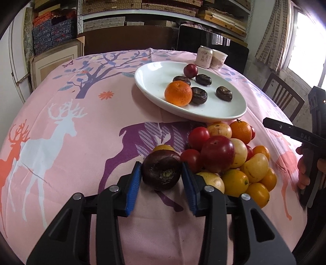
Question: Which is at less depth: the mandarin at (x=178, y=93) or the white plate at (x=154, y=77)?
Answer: the mandarin

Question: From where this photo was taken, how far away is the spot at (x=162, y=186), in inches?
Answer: 4.4 inches

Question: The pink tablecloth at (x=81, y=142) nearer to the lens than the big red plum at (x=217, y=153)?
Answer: nope

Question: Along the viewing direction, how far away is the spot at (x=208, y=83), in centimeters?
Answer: 29.4 centimeters

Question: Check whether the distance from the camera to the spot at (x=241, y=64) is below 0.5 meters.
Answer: nope

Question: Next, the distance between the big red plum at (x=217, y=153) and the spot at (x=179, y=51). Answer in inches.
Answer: 25.9 inches

